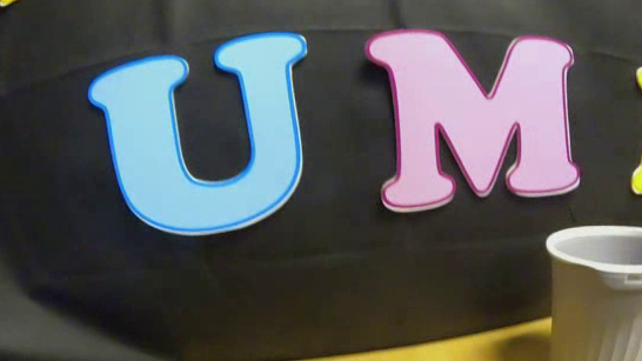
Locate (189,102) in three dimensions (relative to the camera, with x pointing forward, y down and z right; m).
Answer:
(0.505, -0.131, -0.185)

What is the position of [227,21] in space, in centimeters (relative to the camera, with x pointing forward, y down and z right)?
(49.3, -26.7, -13.6)

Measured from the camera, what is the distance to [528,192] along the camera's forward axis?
0.541m

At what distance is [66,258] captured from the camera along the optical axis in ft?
1.755

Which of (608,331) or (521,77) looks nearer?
(608,331)

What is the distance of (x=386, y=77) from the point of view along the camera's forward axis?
0.510 metres

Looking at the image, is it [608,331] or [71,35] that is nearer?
[608,331]

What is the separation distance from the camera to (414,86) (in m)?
0.513

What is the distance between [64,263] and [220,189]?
34.0 cm

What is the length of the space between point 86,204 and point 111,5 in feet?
1.229

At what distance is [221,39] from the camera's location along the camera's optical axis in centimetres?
49.5

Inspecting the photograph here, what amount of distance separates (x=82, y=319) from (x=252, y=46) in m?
0.594

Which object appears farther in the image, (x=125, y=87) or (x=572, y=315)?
(x=125, y=87)

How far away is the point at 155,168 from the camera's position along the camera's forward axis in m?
0.511

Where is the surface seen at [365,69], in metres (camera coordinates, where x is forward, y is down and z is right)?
(0.507, -0.179, 0.058)

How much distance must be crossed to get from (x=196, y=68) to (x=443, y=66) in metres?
0.348

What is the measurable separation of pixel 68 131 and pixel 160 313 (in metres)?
0.376

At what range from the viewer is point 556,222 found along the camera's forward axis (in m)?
0.551

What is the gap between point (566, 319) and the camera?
1.251 feet

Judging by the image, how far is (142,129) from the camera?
0.504 meters

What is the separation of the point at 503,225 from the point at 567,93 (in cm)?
28.4
